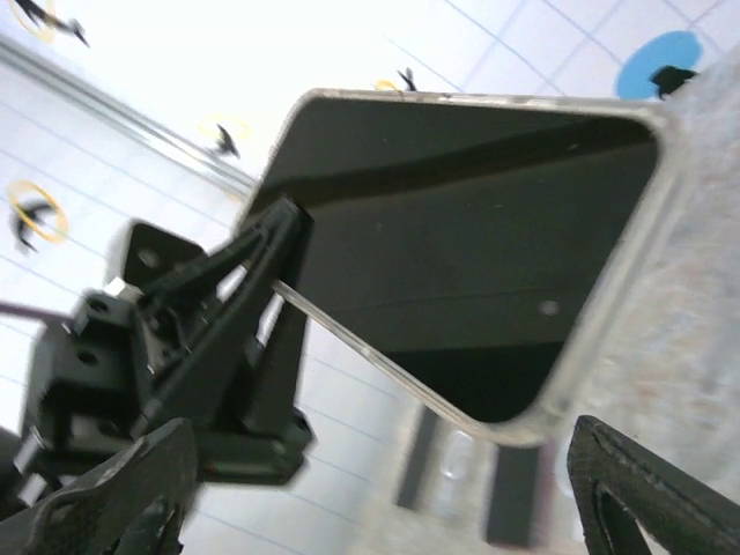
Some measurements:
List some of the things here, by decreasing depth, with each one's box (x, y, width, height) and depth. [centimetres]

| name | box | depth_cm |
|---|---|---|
| black hook with yellow ring | [198, 114, 52, 44] | 79.6 |
| black hook with yellow ring | [7, 180, 62, 71] | 71.4 |
| black hook with yellow ring | [375, 68, 42, 24] | 60.6 |
| blue round sticker | [616, 31, 87, 68] | 47.3 |

